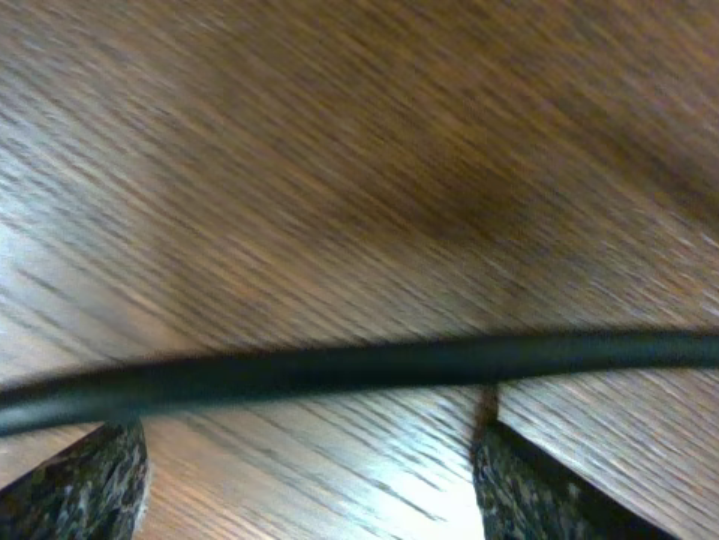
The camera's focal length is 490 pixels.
Would you say point (110, 65) lies more than 0.04 m from where the camera is? yep
Would you say point (280, 261) lies more than 0.04 m from where the camera is? yep
Would you say point (268, 441) lies more than 0.06 m from where the camera is? yep
Would you say point (578, 356) lies more than 0.07 m from where the camera is? yep
Would you say point (125, 441) lies more than 0.07 m from where the camera is? yep
Would you say point (465, 446) lies more than 0.24 m from where the camera is? nope
Distance of point (641, 401) from the lens? Roughly is fine. around 0.10 m
Give me the direct distance from point (280, 261) to point (268, 441). Roughly is fine. around 0.04 m
